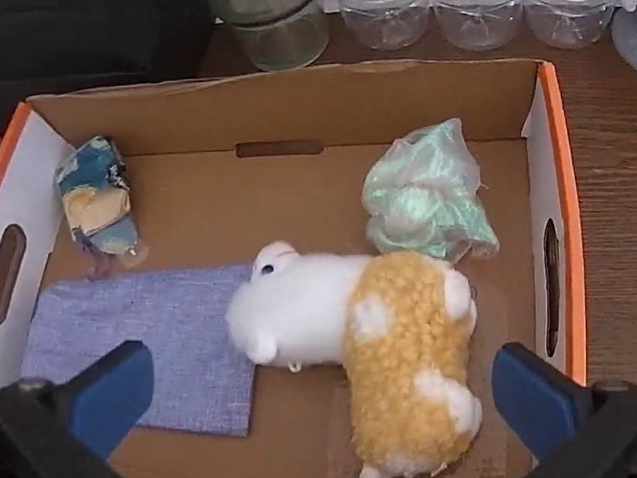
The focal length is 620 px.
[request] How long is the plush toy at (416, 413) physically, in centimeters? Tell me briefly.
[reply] 10.0 centimeters end to end.
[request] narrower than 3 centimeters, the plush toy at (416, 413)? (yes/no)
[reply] No
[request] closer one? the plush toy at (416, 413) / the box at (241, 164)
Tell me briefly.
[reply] The plush toy is closer.
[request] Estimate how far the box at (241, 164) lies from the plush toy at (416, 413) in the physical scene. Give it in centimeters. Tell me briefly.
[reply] Looks like 20.8 centimeters.
